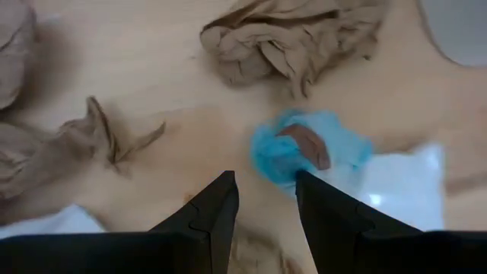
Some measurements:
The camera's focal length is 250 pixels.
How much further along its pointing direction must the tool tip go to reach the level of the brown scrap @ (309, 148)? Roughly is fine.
0.01 m
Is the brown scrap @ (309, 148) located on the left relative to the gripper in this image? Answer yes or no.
no
